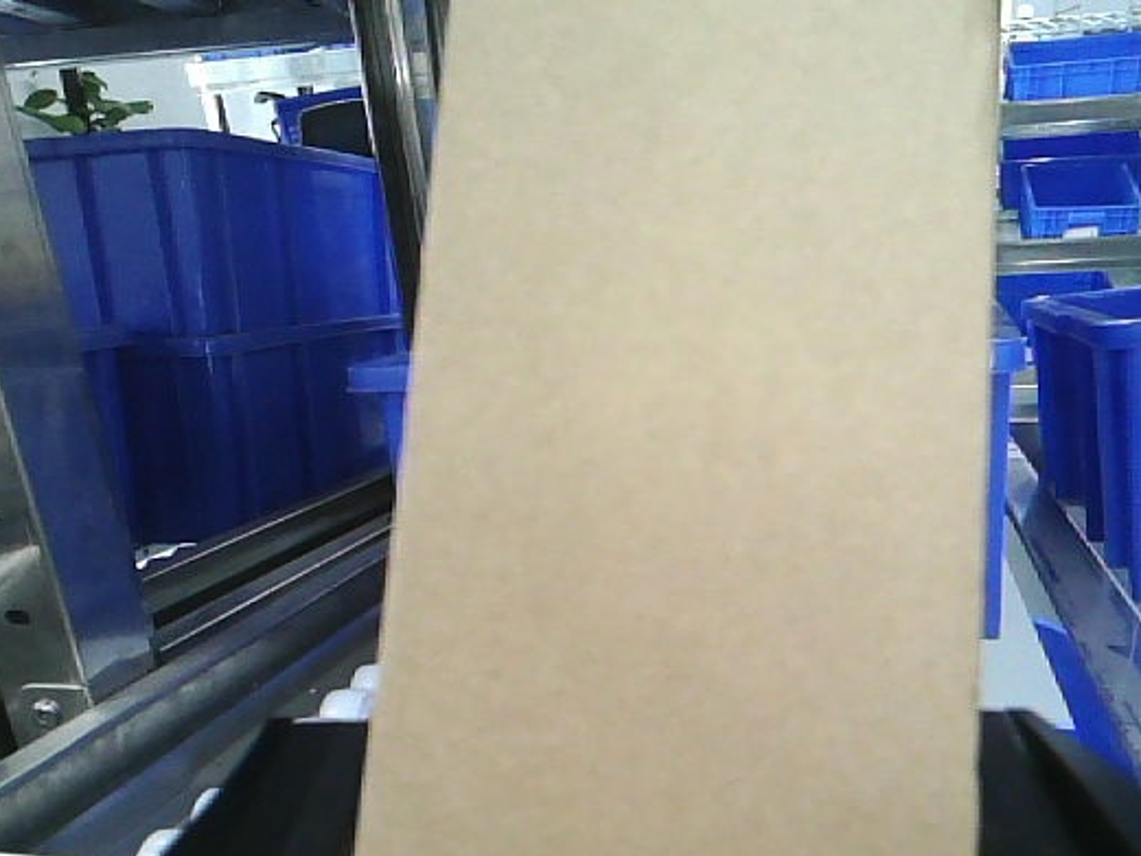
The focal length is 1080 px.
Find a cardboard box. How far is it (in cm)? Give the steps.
Pixel: (680, 506)
Endpoints: (396, 517), (983, 534)
Apparent size = sqrt((983 - 396)^2 + (534 - 517)^2) = 587 px
Physical size ≈ 4.5 cm
Distance from the camera = focal length * physical size / apparent size = 1080 * 4.5 / 587 = 8.3 cm
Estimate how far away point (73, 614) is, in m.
0.493
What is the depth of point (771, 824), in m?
0.082
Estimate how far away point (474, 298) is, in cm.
8.6
